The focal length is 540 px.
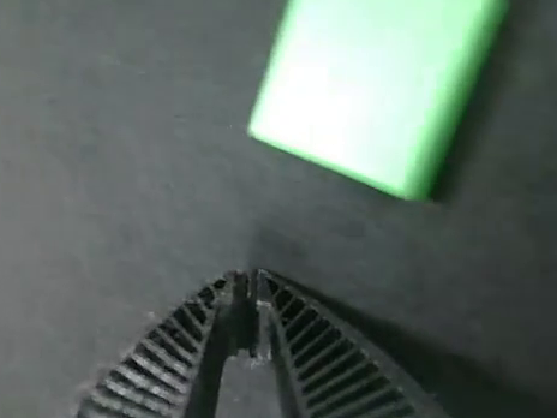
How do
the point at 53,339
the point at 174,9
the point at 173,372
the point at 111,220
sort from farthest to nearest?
the point at 53,339 → the point at 111,220 → the point at 174,9 → the point at 173,372

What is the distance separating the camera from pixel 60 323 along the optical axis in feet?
0.568

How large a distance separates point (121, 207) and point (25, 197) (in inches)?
1.76

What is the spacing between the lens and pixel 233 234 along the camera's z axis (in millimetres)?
131

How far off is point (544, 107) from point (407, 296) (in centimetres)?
4.3

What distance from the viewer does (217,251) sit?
134mm

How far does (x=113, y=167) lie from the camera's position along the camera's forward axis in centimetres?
15.3

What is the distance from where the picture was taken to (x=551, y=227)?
0.312 feet

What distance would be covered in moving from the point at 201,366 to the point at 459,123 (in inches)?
2.57

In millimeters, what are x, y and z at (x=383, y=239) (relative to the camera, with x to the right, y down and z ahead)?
(22, 6, 112)

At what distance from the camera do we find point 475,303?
103mm

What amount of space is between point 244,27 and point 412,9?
0.042m

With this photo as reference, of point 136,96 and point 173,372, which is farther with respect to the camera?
point 136,96

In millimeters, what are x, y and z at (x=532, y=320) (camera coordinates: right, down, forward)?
(46, 20, 98)

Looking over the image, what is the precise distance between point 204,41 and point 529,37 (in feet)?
0.235

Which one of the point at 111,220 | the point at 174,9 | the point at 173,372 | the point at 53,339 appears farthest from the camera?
the point at 53,339

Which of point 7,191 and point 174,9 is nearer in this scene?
point 174,9

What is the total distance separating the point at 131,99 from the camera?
147mm

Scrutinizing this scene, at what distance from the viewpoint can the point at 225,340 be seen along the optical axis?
4.56 inches

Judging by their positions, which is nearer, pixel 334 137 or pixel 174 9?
pixel 334 137

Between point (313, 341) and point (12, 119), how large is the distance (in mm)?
129

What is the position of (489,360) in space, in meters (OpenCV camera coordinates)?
(0.040, 0.029, 0.103)

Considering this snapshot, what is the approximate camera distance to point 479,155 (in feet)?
0.328
